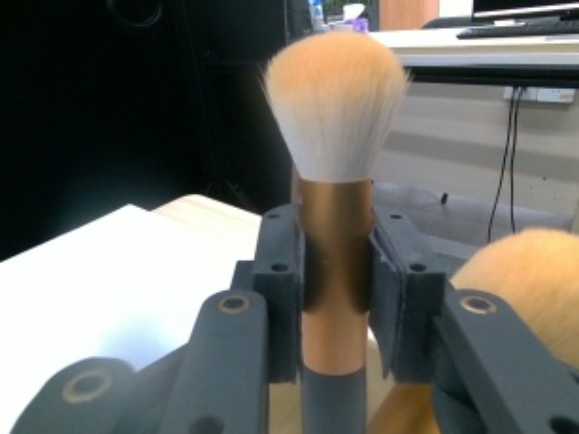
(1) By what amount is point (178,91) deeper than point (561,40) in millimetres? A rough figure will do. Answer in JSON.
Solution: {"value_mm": 463}
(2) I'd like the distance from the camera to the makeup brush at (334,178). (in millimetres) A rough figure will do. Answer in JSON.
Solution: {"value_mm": 74}
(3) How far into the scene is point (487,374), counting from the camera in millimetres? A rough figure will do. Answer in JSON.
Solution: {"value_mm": 53}
